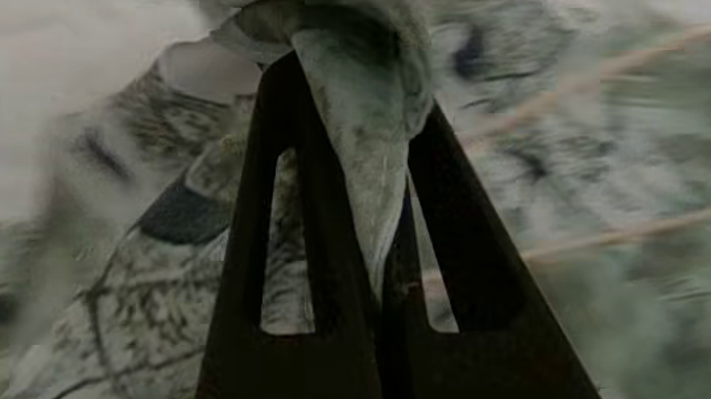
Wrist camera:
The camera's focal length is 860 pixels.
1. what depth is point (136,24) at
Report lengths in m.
approx. 0.405 metres
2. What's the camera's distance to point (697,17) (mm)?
approx. 483 millimetres
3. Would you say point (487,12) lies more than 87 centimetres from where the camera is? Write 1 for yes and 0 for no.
0
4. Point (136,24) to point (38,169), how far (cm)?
approx. 8.5 centimetres
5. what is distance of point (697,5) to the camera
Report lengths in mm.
approx. 485 millimetres
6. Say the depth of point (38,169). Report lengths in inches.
approx. 14.9 inches
